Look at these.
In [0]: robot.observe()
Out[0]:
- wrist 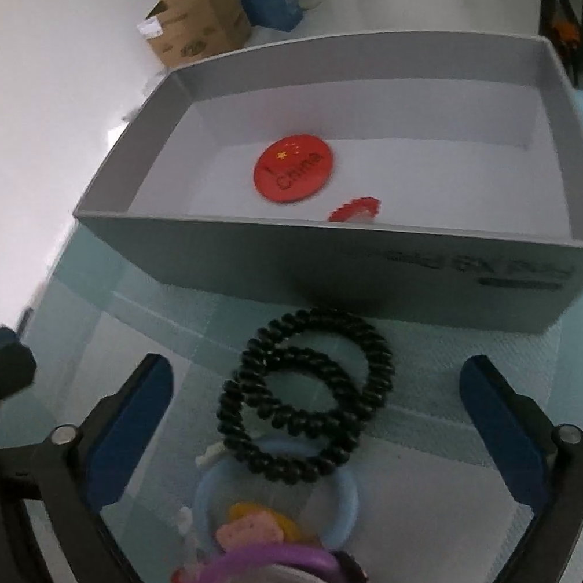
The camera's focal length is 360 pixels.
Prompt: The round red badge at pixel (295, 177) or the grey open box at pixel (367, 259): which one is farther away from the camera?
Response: The round red badge.

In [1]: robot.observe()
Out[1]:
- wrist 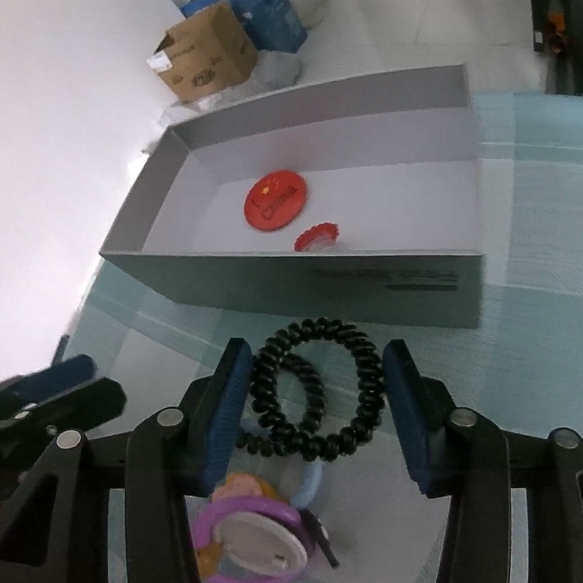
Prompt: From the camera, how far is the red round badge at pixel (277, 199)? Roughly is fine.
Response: 8 inches.

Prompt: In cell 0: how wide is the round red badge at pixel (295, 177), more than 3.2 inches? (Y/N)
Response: N.

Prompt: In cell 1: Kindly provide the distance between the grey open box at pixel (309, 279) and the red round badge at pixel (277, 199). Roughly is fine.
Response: 4 inches.

